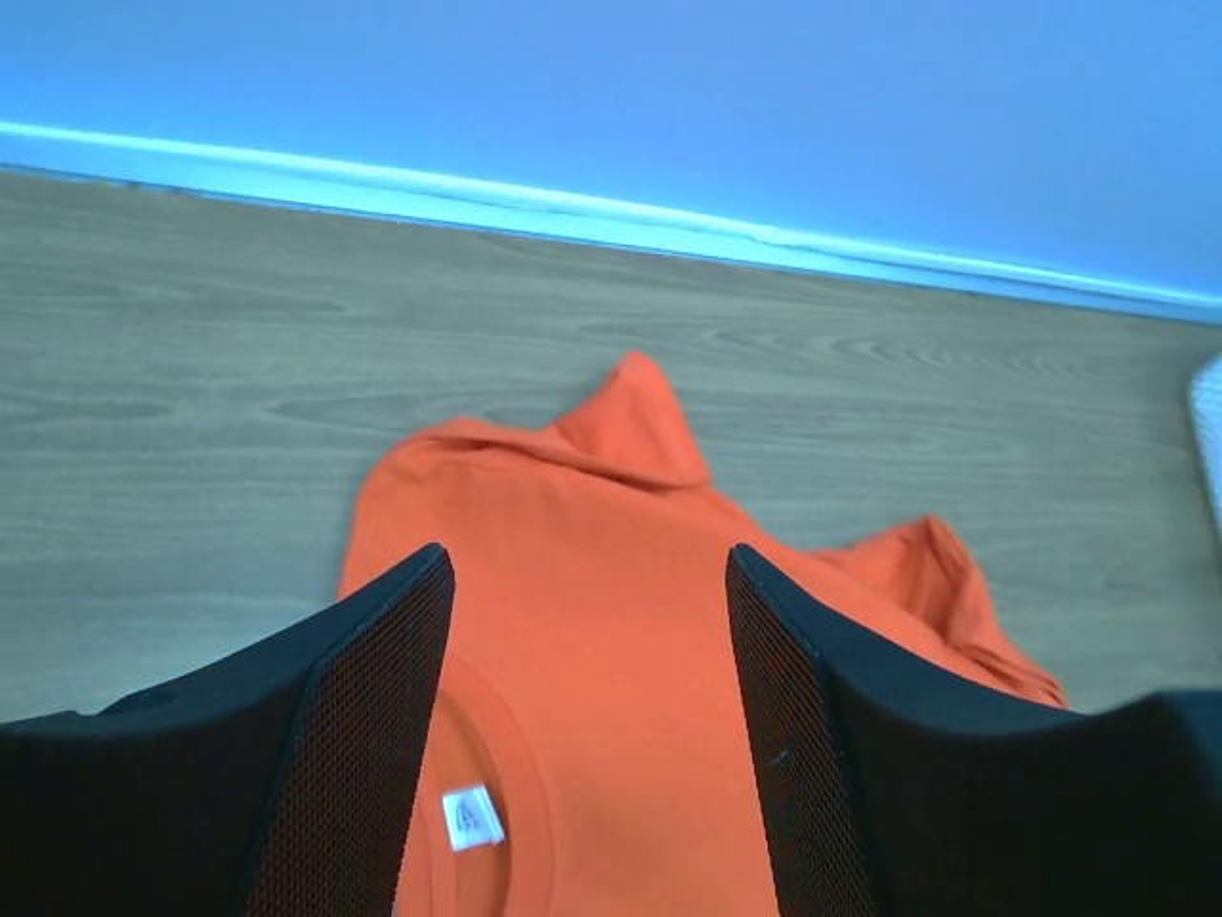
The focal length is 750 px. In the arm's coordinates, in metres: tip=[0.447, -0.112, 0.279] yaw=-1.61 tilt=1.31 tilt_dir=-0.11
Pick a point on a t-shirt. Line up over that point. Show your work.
T-shirt: pixel (592, 705)
Where the gripper would land: (476, 702)
Gap right in the image ≈ 0.063 m
Gap up in the image ≈ 0.000 m
Image right, in the arm's axes = (cos(yaw), sin(yaw)) = (cos(-1.61), sin(-1.61)) = (-0.039, -0.999)
Image up, in the arm's axes = (-sin(yaw), cos(yaw)) = (0.999, -0.039)
Move = gap right · image right + gap up · image up = 0.063 · (-0.039, -0.999) + 0.000 · (0.999, -0.039) = (-0.002, -0.063) m
Target = tip + move = (0.447, -0.112) + (-0.002, -0.063) = (0.445, -0.175) m
Length of the move = √((-0.002)² + (-0.063)²) = 0.063 m
Lined up before moving (within 0.02 m)? 0.063 ≥ 0.02, so no
